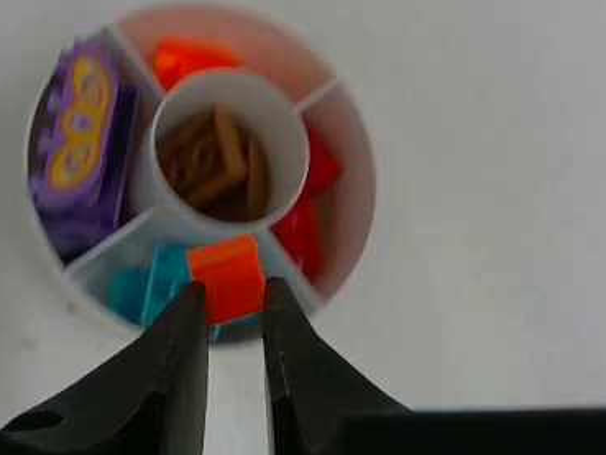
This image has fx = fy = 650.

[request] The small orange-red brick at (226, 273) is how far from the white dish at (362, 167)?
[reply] 16.6 centimetres
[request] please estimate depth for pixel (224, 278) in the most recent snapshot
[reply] 14.3 centimetres
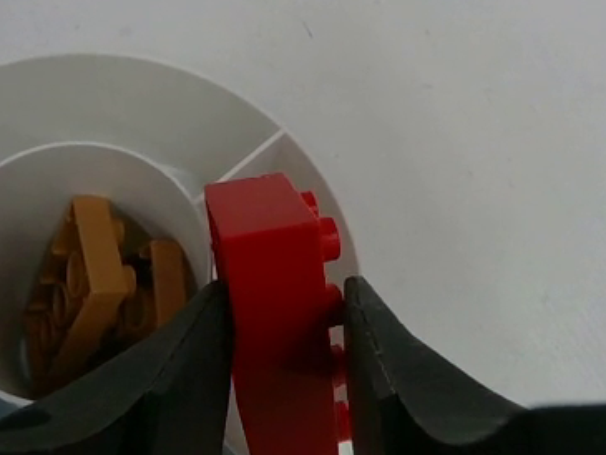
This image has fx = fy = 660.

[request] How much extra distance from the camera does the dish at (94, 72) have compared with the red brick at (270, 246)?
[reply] 7.1 centimetres
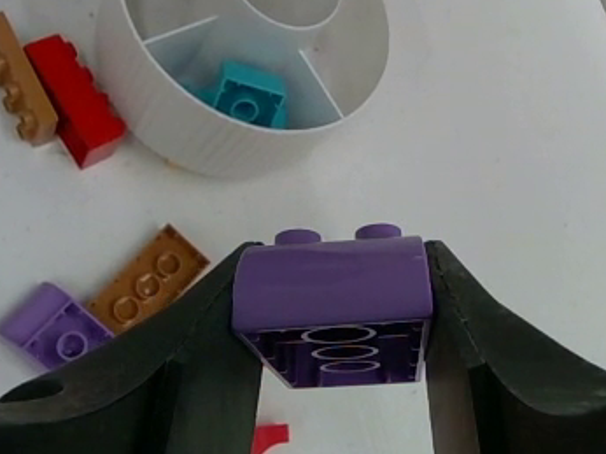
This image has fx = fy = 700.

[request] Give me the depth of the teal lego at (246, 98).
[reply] 33.5 centimetres
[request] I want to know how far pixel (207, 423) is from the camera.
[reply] 9.4 centimetres
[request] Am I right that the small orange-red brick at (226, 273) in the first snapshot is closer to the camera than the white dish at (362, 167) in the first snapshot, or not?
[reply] yes
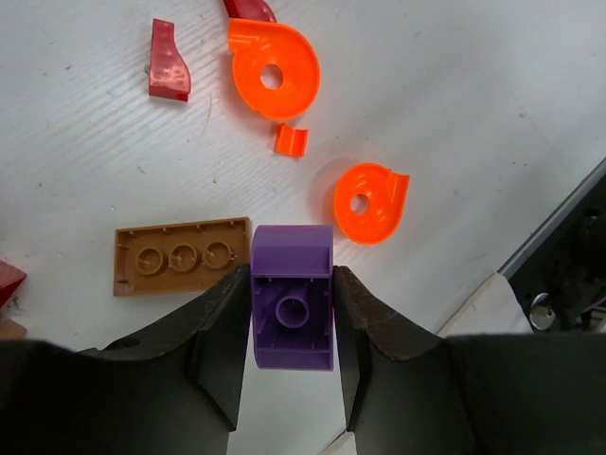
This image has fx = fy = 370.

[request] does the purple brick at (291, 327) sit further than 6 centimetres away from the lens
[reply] yes
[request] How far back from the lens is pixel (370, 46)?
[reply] 23.2 centimetres
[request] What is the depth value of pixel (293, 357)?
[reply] 14.6 centimetres
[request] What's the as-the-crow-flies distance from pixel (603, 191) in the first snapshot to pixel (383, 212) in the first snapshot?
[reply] 18.0 centimetres
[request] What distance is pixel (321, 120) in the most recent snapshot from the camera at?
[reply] 22.2 centimetres
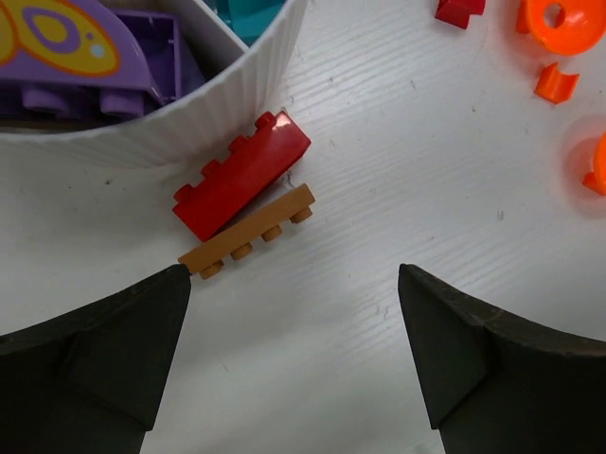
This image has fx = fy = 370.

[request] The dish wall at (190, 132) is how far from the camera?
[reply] 11.6 centimetres
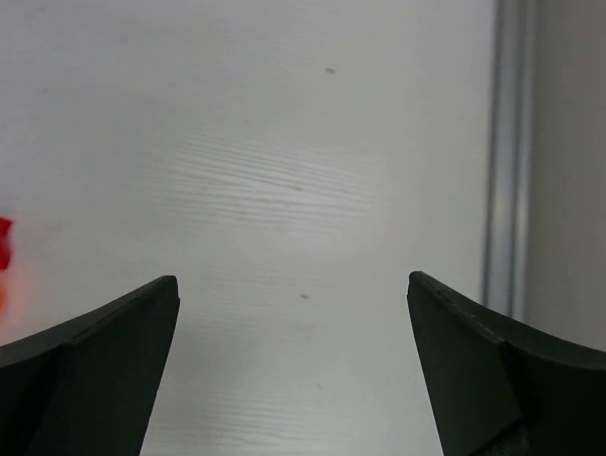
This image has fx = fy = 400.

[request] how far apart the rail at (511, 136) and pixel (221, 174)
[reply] 28.2 centimetres
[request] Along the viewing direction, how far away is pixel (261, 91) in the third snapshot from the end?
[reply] 19.2 centimetres
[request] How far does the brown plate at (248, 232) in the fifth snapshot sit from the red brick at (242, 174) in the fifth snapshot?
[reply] 2.5 centimetres
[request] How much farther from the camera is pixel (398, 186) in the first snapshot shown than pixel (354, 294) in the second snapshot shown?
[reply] 27.1 centimetres
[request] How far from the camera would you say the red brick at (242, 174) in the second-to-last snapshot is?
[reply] 15.6 centimetres
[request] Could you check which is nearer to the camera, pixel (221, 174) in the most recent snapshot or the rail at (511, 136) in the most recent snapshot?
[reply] pixel (221, 174) in the most recent snapshot
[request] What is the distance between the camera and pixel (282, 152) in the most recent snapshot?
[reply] 31.7 centimetres
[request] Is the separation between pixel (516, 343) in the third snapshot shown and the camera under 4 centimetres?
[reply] no
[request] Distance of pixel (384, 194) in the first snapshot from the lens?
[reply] 39.6 centimetres
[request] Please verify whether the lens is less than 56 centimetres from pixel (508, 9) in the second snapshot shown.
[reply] yes
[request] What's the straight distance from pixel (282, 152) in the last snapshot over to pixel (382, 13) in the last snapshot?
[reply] 16.0 centimetres
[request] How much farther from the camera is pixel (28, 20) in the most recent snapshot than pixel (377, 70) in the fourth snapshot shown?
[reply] 4.3 centimetres
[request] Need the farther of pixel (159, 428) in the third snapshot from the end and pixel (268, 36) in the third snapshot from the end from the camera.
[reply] pixel (268, 36) in the third snapshot from the end
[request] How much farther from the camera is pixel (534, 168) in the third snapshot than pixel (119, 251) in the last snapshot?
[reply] 25.1 centimetres
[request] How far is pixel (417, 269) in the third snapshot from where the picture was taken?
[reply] 11.4 centimetres
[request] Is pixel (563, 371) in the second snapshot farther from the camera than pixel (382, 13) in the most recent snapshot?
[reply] no
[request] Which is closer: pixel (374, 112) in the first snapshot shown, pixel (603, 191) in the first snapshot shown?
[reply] pixel (374, 112) in the first snapshot shown
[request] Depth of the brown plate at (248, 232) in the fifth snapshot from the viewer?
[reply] 15.8 centimetres
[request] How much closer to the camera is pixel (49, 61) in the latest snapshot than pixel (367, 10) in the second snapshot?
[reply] 6.1 centimetres
